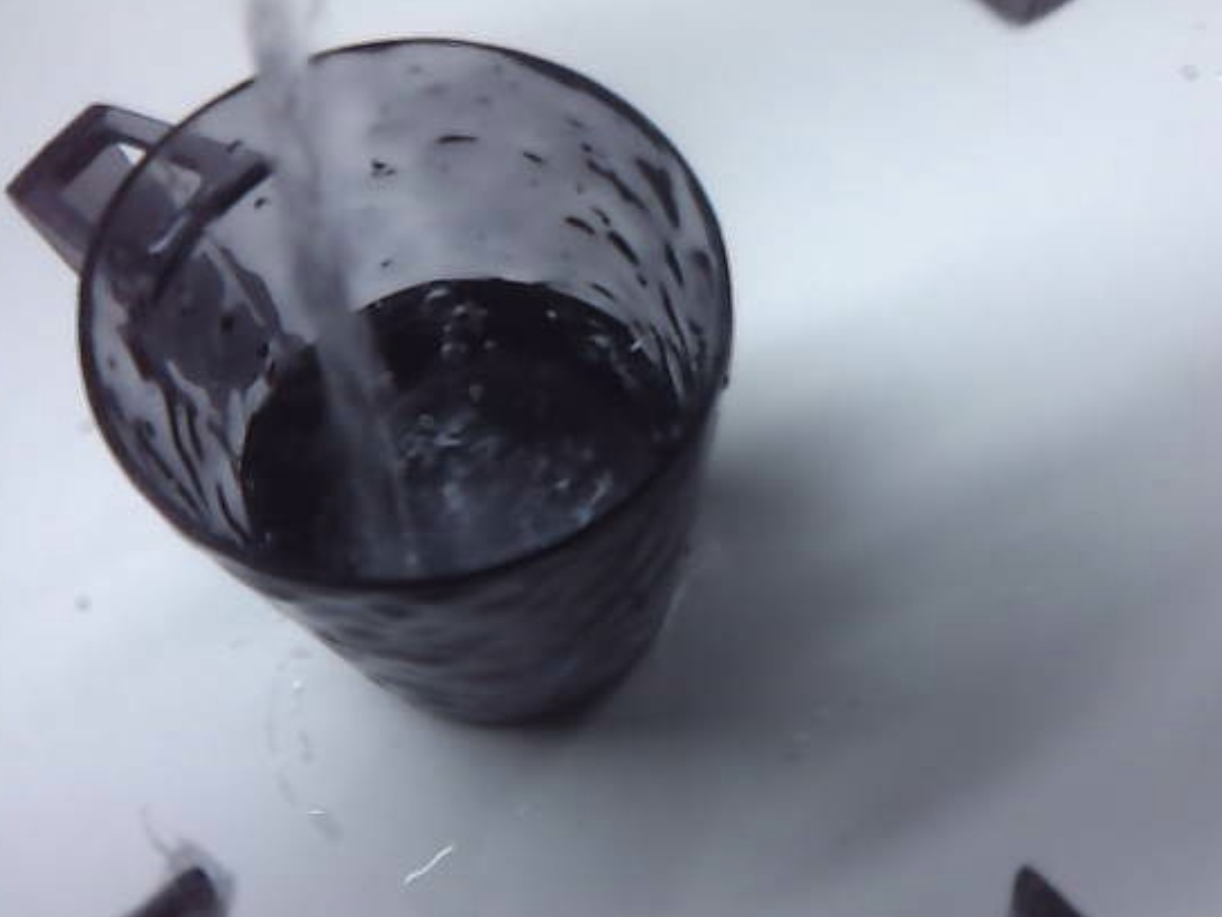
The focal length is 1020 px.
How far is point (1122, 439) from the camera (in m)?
0.230
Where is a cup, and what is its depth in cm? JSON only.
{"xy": [488, 180], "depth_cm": 15.5}
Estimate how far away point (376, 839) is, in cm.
18.8
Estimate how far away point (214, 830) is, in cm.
18.7
